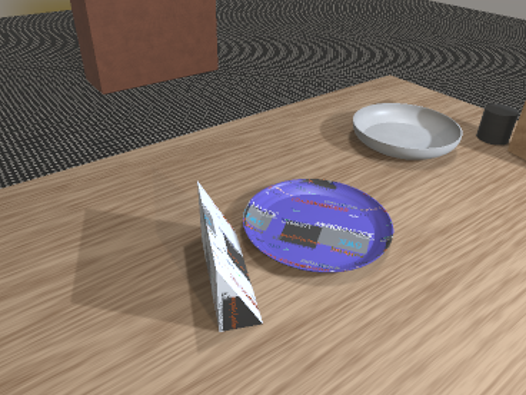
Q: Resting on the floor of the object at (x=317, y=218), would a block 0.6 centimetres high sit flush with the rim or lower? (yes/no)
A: yes
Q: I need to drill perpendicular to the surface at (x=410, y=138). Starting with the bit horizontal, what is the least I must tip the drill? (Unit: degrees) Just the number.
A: 90
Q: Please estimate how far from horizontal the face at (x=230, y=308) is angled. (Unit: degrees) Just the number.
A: 90
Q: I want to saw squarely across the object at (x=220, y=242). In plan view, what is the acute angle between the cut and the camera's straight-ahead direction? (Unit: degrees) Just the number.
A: 76
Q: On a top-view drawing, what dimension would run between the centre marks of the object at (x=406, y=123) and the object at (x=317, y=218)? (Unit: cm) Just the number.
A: 23.0
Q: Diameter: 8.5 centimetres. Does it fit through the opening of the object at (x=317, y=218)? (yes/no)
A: yes
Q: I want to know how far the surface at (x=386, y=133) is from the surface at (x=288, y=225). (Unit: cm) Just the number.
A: 24.7
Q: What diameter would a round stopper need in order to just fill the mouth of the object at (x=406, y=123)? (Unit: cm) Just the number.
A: 13.4
